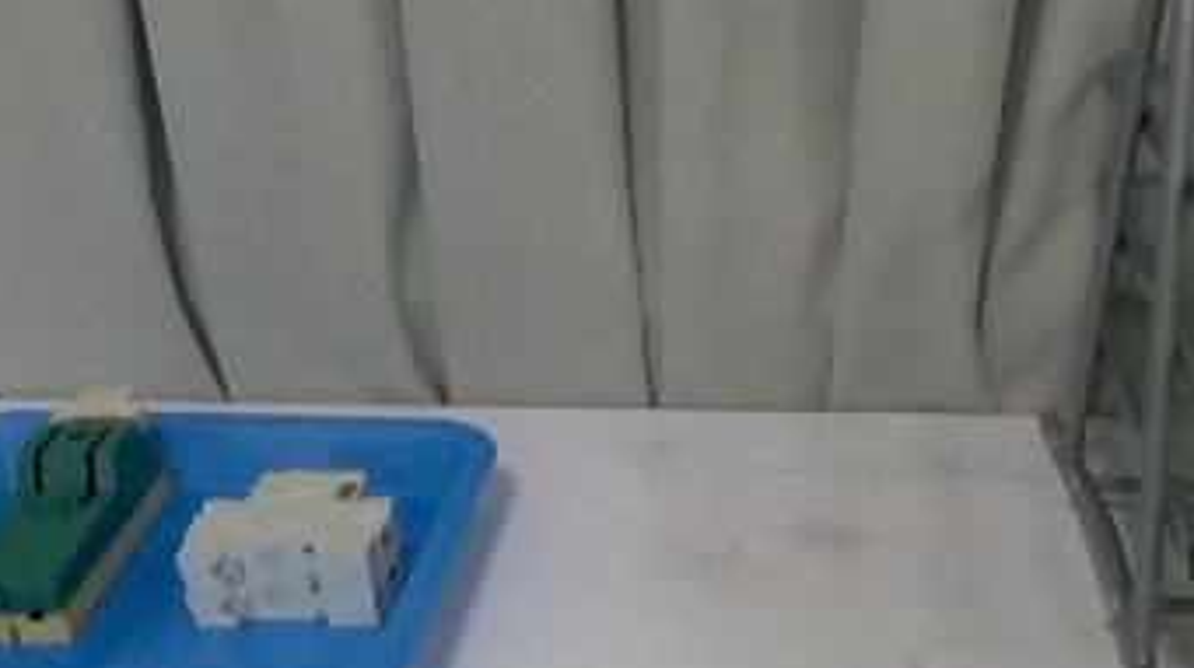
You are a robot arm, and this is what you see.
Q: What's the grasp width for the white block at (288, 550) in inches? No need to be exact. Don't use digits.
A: Three inches
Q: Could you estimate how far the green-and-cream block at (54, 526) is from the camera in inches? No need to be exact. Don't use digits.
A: Twenty-three inches
